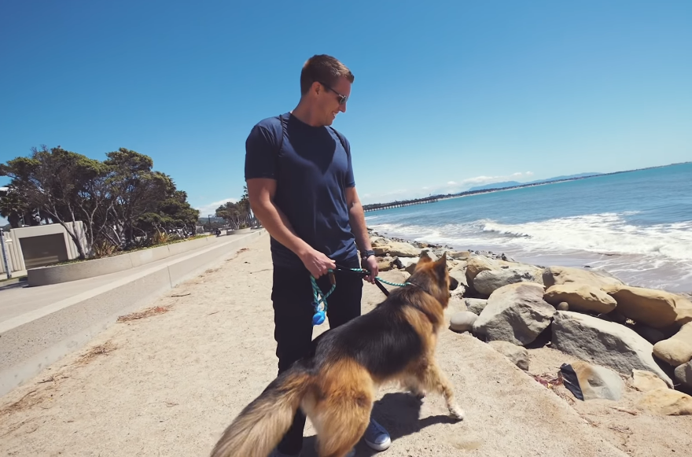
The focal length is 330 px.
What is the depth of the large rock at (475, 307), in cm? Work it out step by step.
Edge pixels: (464, 302), (487, 302)
Physical size: about 37.7 cm
Size in the image = 487 - 464 = 23 px
Distance = focal length * physical size / size in the image = 330 * 37.7 / 23 = 540.9 cm
